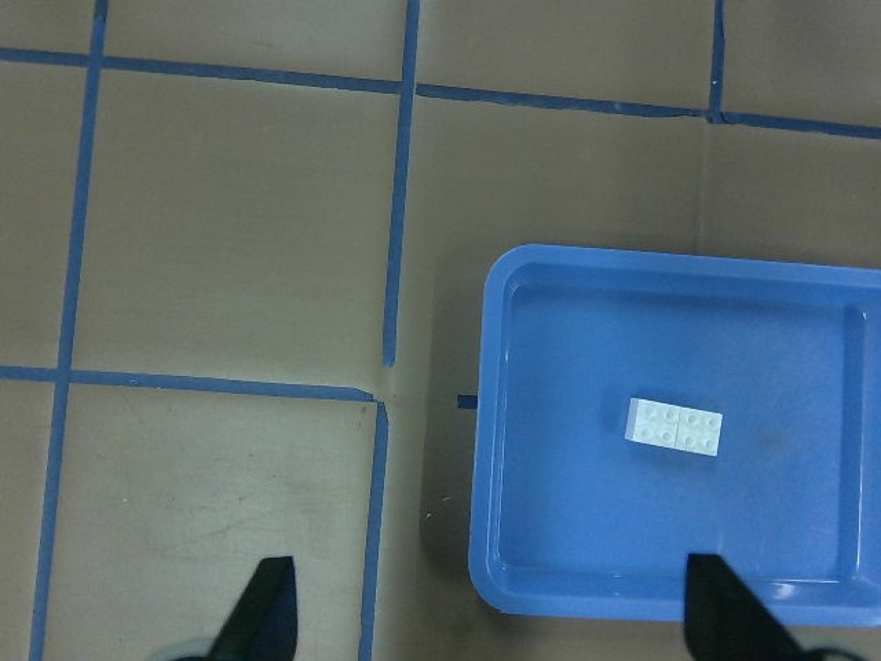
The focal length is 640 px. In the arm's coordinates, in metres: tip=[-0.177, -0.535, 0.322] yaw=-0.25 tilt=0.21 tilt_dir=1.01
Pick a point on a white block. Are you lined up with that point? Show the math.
White block: pixel (655, 423)
Going straight down, the gripper lands at: (438, 444)
Offset right in the picture ≈ 0.163 m
Offset up in the picture ≈ 0.014 m
Picture right, in the arm's axes = (cos(yaw), sin(yaw)) = (cos(-0.25), sin(-0.25)) = (0.969, -0.247)
Picture up, in the arm's axes = (-sin(yaw), cos(yaw)) = (0.247, 0.969)
Move = offset right × picture right + offset up × picture up = 0.163 × (0.969, -0.247) + 0.014 × (0.247, 0.969) = (0.161, -0.027) m
Target = tip + move = (-0.177, -0.535) + (0.161, -0.027) = (-0.016, -0.562) m
Length of the move = √(0.161² + (-0.027)²) = 0.163 m
Lined up (within 0.02 m)? 0.163 ≥ 0.02, so no
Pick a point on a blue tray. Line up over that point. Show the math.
Blue tray: pixel (588, 517)
Going straight down, the gripper lands at: (438, 444)
Offset right in the picture ≈ 0.114 m
Offset up in the picture ≈ -0.058 m
Picture right, in the arm's axes = (cos(yaw), sin(yaw)) = (cos(-0.25), sin(-0.25)) = (0.969, -0.247)
Picture up, in the arm's axes = (-sin(yaw), cos(yaw)) = (0.247, 0.969)
Move = offset right × picture right + offset up × picture up = 0.114 × (0.969, -0.247) + (-0.058) × (0.247, 0.969) = (0.096, -0.084) m
Target = tip + move = (-0.177, -0.535) + (0.096, -0.084) = (-0.081, -0.619) m
Length of the move = √(0.096² + (-0.084)²) = 0.128 m
Lined up already (within 0.02 m)? 0.128 ≥ 0.02, so no
